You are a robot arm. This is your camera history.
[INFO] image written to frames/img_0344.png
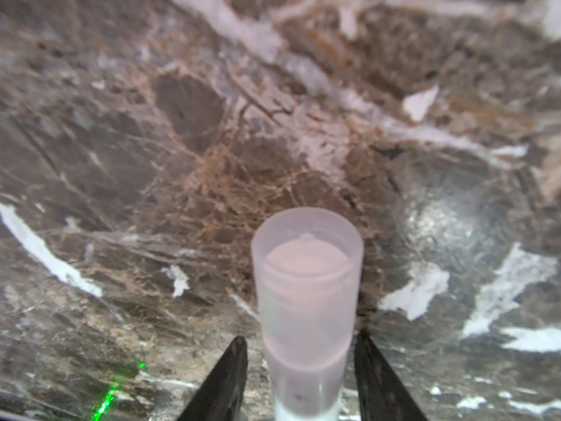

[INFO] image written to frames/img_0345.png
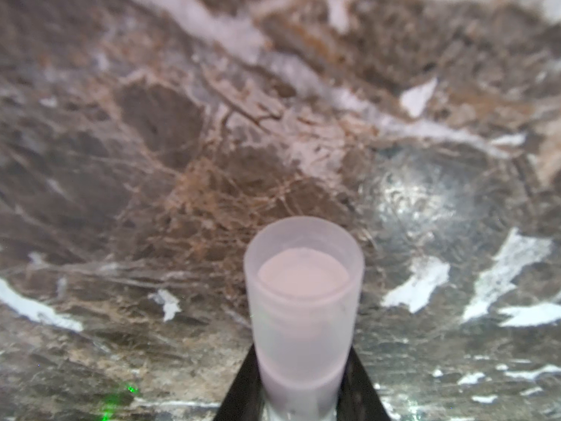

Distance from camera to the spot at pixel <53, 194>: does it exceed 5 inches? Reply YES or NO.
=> NO.
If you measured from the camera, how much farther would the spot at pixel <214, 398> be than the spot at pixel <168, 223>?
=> 2.3 inches.
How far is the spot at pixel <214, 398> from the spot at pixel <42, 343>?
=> 2.9 inches.
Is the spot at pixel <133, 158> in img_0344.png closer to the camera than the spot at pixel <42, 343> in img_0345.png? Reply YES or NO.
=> YES.
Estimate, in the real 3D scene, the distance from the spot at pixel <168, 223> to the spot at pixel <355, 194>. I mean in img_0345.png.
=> 1.9 inches.
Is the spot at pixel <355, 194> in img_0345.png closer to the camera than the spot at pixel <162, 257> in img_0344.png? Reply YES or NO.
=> YES.
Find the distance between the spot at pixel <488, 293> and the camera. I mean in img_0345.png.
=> 2.9 inches.
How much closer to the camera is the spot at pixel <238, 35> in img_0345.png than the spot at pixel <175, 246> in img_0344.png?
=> 1.6 inches.
